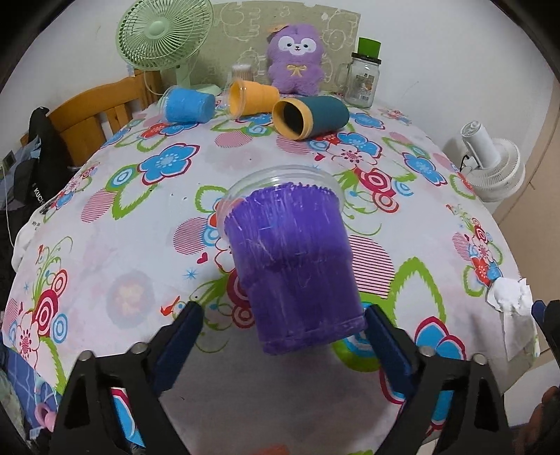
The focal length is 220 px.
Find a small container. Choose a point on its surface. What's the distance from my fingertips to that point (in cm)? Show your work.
Where the fingertips would meet: pixel (281, 300), depth ≈ 13.1 cm
Small container: pixel (279, 218), depth ≈ 8.8 cm
Forward = object depth - fingertip depth = 8.8 - 13.1 = -4.3 cm
Right of the fingertips ≈ -0.1 cm
Down from the fingertips ≈ -4.5 cm
Straight-line distance = √(forward² + right² + down²) = √((-4.3)² + (-0.1)² + (-4.5)²) = 6.2 cm
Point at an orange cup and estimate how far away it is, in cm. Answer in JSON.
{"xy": [247, 97], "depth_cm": 27.4}
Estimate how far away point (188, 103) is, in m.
0.268
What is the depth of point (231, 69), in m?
0.421
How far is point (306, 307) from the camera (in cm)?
8.1
